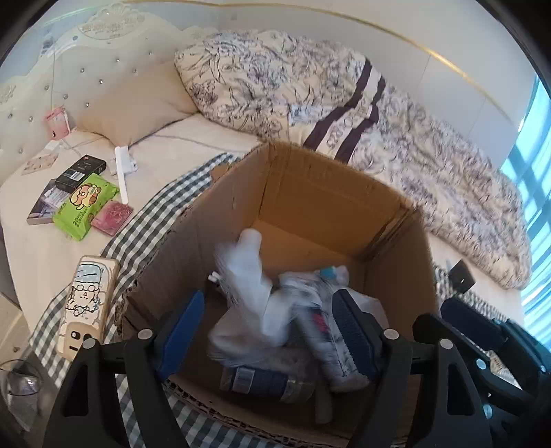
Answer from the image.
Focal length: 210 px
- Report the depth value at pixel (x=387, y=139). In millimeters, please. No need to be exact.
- 580 mm
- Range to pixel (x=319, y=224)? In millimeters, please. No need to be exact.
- 311 mm
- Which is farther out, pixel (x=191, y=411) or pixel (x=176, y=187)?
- pixel (x=176, y=187)
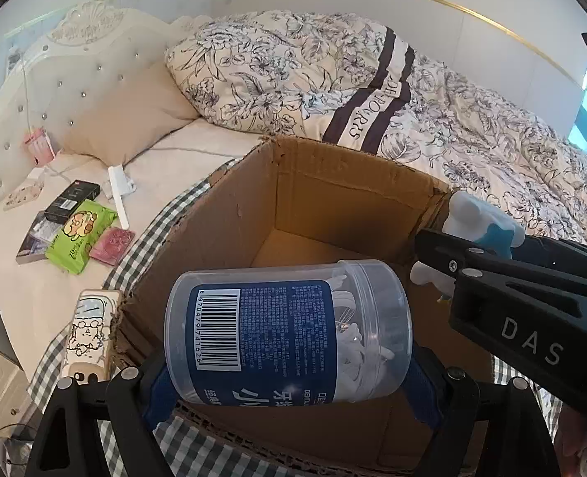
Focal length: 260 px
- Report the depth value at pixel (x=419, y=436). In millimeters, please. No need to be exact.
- 143 mm
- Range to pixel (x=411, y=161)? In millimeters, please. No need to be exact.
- 458 mm
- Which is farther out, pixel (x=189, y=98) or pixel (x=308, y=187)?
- pixel (x=189, y=98)
